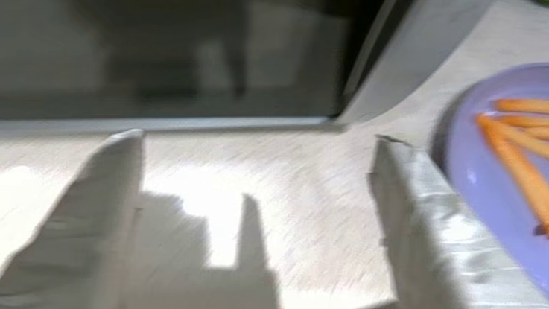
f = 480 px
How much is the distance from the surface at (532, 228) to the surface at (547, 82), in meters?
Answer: 0.12
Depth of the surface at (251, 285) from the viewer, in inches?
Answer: 12
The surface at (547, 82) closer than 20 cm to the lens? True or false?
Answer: False
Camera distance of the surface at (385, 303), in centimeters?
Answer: 30
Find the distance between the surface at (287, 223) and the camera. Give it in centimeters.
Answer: 31
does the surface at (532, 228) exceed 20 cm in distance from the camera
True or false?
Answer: True
